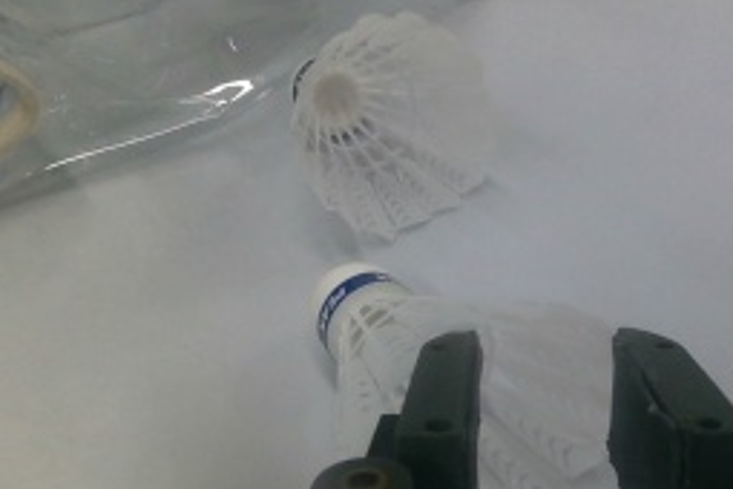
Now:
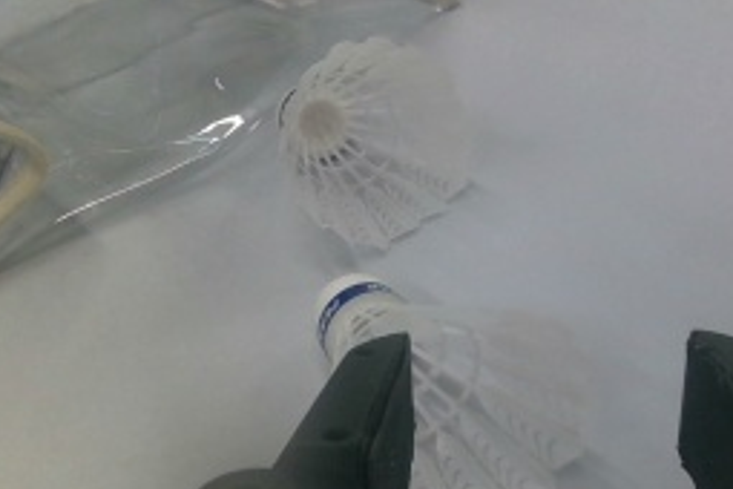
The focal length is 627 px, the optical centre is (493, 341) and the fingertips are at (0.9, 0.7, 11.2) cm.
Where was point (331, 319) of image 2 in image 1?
[336, 307]
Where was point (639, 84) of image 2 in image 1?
[668, 92]
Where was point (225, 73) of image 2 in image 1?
[240, 33]
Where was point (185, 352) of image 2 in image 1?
[169, 325]
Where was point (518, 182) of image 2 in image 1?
[537, 183]
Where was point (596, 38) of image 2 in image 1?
[630, 40]
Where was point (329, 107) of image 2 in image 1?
[347, 83]
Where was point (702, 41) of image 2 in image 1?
out of view
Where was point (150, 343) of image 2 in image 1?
[132, 312]
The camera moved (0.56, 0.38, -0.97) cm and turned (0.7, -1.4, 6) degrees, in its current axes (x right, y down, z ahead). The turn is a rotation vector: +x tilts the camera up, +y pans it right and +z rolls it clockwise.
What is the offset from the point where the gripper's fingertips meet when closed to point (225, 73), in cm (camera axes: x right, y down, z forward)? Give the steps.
Match in image 1: (240, 33)
Lens distortion: small
Corrected for the turn = (240, 33) rotated by (-0.7, 1.4, -6) degrees = (229, 72)
Parallax in x = 229 − 225 = 4 px, too small to triangulate
Depth by eye ≈ 29.2 cm
Right of the camera ≈ -12.6 cm
Down from the camera ≈ -12.6 cm
Offset = (right, down, depth) − fingertips = (-12.6, -12.6, 29.2) − (0.9, 0.7, 11.2) = (-13.5, -13.3, 18.0) cm
Is that point where the fingertips would close? no
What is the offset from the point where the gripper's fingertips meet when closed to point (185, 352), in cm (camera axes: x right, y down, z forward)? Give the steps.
Match in image 1: (169, 325)
Lens distortion: small
Corrected for the turn = (169, 325) rotated by (-0.7, 1.4, -6) degrees = (189, 366)
Parallax in y = 366 − 352 = 14 px
Pixels from centre = 366 − 341 = 25 px
Depth = (focal length × move down − pixels from centre × move ahead) ÷ parallax = (627 × 0.38 − 25 × (-0.97)) ÷ 14 = (238.26 − (-24.25)) ÷ 14 = 262.51 ÷ 14 = 18.8 cm
Right of the camera = (x − centre x) × depth ÷ focal length = (185 − 493) × 18.8 ÷ 627 = -9.2 cm
Down from the camera = (y − centre y) × depth ÷ focal length = (352 − 341) × 18.8 ÷ 627 = 0.3 cm
Offset = (right, down, depth) − fingertips = (-9.2, 0.3, 18.8) − (0.9, 0.7, 11.2) = (-10.1, -0.4, 7.6) cm
Is that point where the fingertips would close? no
